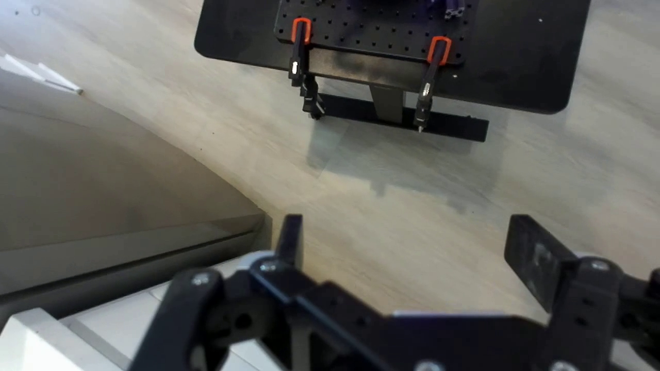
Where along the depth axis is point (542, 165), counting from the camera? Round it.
Measured from the camera, point (542, 165) is 121 centimetres away.
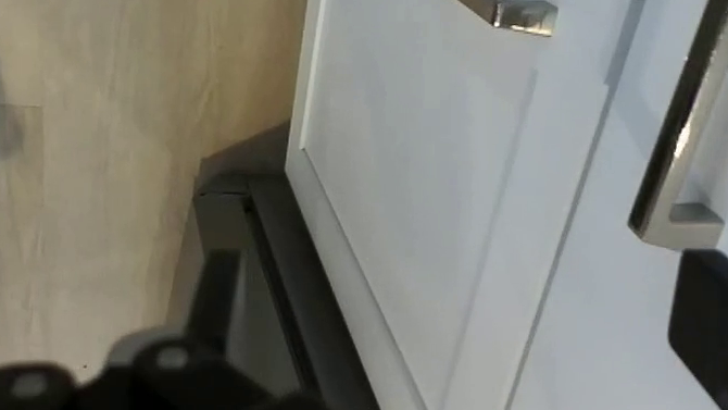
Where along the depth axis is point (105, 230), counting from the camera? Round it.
Measured from the camera, point (105, 230) is 109 centimetres away.
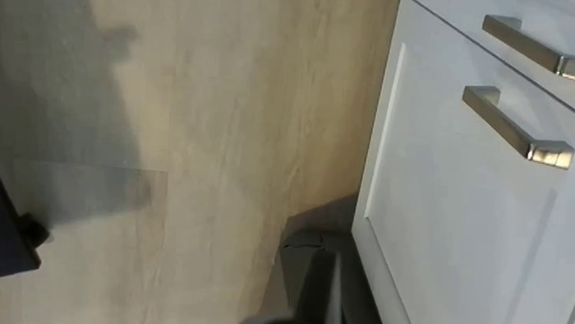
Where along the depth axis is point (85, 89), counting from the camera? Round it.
Measured from the camera, point (85, 89) is 97 centimetres away.
